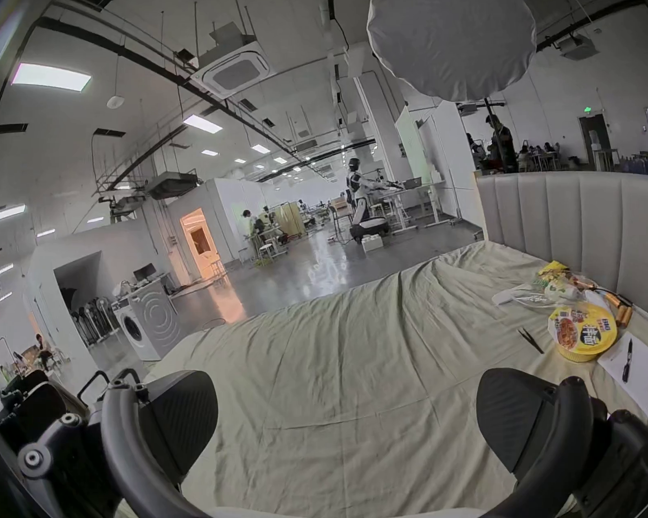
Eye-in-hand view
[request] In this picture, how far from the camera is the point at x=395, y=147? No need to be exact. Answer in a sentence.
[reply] Relative to the camera, the point at x=395, y=147 sits at a depth of 5.3m.
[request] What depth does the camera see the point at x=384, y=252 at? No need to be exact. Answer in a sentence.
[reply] From the lens, the point at x=384, y=252 is about 3.3m away.
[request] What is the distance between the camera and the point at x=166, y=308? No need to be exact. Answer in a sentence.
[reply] The point at x=166, y=308 has a depth from the camera of 2.4m.
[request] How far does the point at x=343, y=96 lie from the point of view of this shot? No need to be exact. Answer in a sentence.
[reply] The point at x=343, y=96 sits 6.2m from the camera.
